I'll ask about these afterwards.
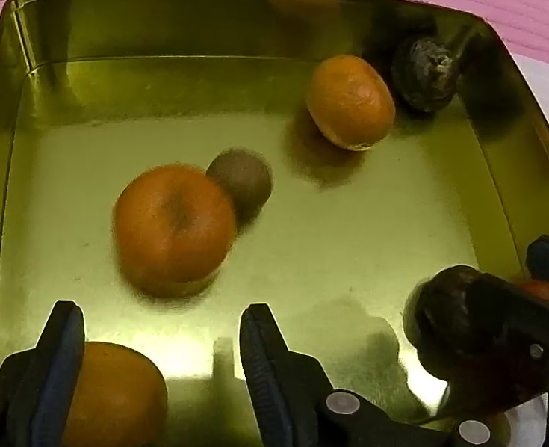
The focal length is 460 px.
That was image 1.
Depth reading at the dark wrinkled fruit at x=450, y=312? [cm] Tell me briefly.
I'd estimate 16.9 cm.

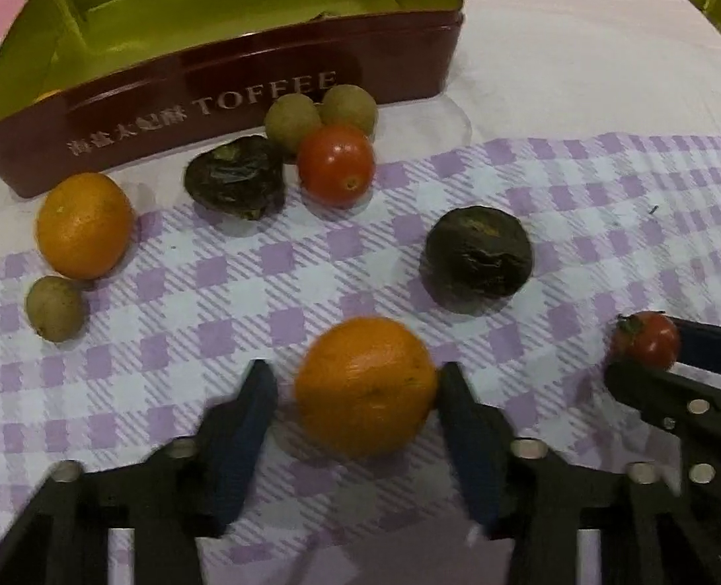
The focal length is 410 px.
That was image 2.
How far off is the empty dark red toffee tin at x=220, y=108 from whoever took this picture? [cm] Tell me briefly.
Around 15.0 cm.

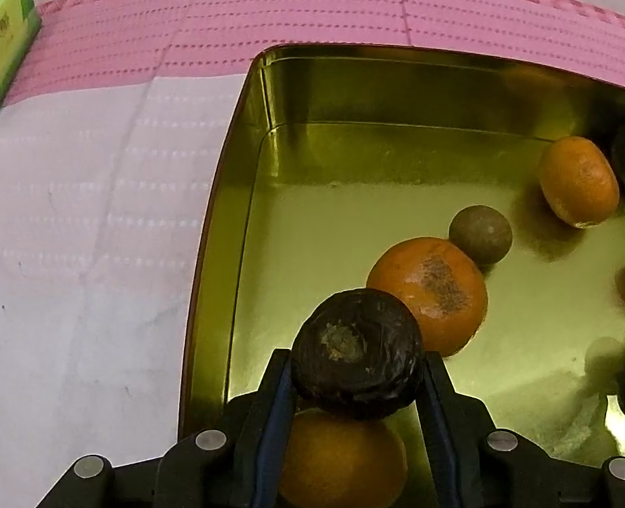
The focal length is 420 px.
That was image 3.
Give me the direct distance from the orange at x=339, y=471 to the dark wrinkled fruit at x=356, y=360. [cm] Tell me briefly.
That's roughly 3.1 cm.

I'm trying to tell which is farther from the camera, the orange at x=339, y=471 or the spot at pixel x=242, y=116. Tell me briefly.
The spot at pixel x=242, y=116, I'd say.

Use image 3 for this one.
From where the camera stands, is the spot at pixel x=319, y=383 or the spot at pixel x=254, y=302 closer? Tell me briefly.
the spot at pixel x=319, y=383

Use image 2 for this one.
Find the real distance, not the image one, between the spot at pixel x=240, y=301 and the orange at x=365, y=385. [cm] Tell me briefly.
My estimate is 6.2 cm.

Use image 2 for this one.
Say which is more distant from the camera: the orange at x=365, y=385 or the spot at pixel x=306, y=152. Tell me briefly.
the spot at pixel x=306, y=152

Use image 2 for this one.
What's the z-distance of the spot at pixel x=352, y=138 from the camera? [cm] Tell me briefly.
Estimated at 13.7 cm.

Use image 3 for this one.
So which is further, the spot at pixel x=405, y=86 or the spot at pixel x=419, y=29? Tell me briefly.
I'd go with the spot at pixel x=419, y=29.

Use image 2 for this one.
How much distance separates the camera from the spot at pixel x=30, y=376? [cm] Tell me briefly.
I'd say 12.5 cm.

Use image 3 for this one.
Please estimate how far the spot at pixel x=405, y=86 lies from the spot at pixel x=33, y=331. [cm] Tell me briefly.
Straight line: 20.1 cm.

